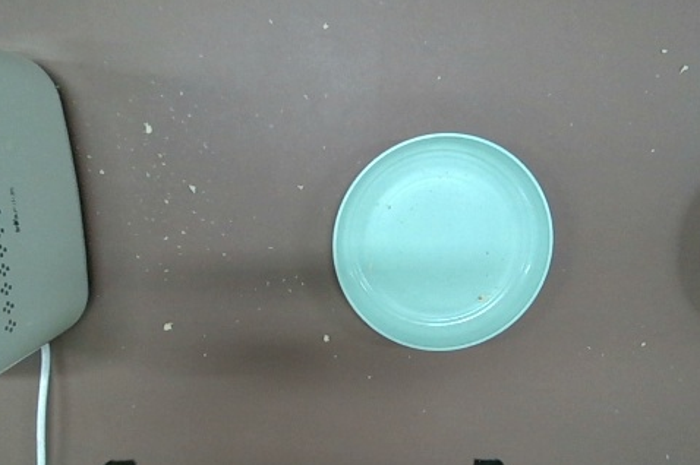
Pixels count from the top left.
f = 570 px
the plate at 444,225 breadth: 19.9 cm.
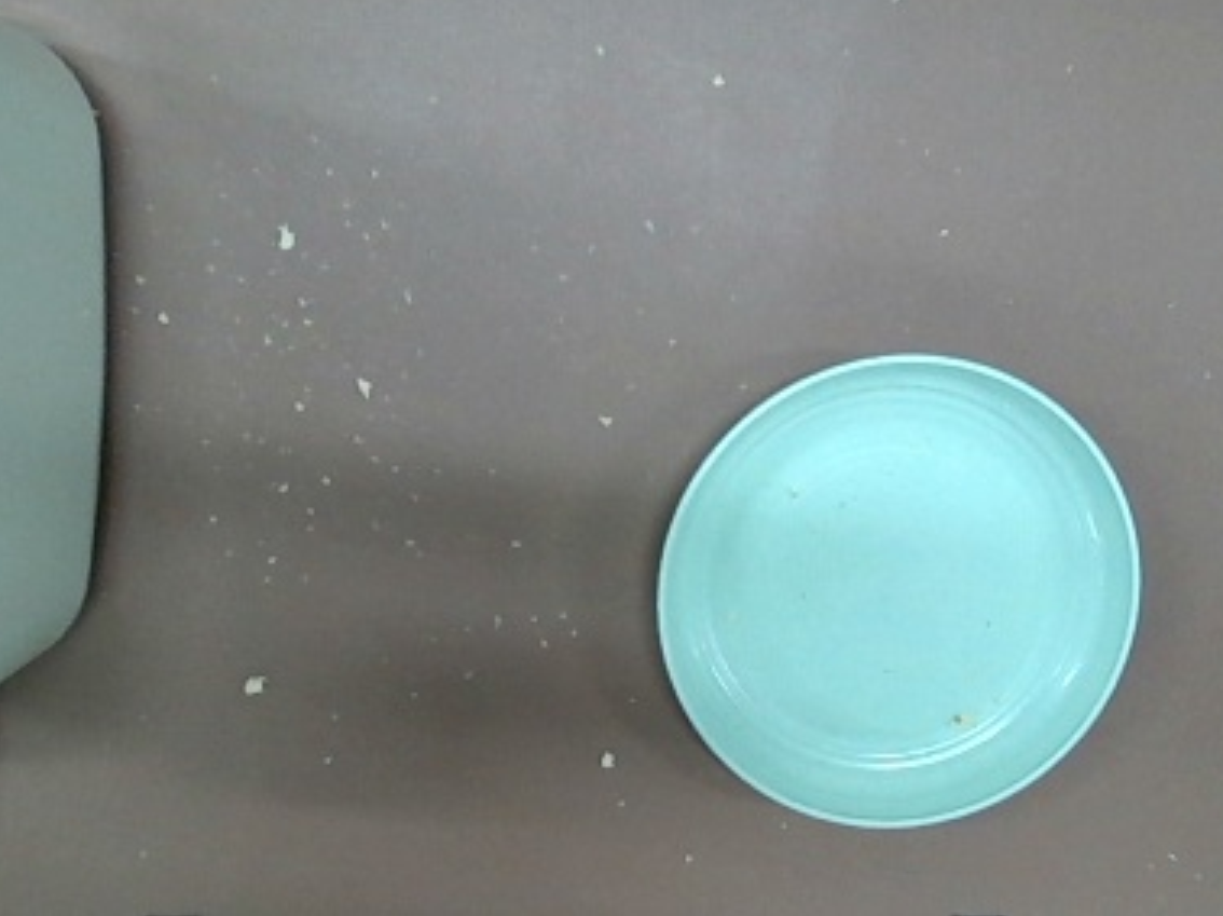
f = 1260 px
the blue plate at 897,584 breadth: 19.8 cm.
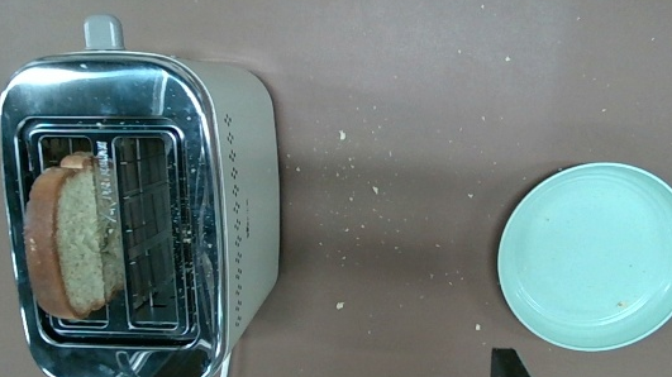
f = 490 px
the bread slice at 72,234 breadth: 6.1 cm.
